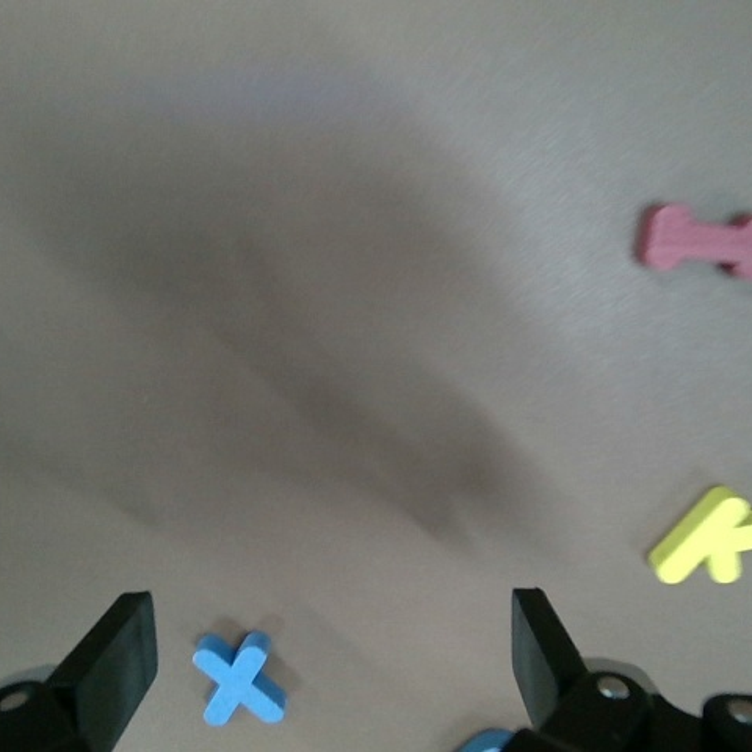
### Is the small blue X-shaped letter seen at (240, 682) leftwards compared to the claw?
Yes.

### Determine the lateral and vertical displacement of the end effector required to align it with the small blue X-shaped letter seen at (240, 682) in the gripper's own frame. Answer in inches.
1.4 inches to the left, 2.0 inches down.

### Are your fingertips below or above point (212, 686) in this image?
Above.

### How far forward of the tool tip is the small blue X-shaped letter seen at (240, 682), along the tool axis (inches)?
1.5 inches.

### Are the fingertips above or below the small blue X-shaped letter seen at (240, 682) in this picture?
Above.

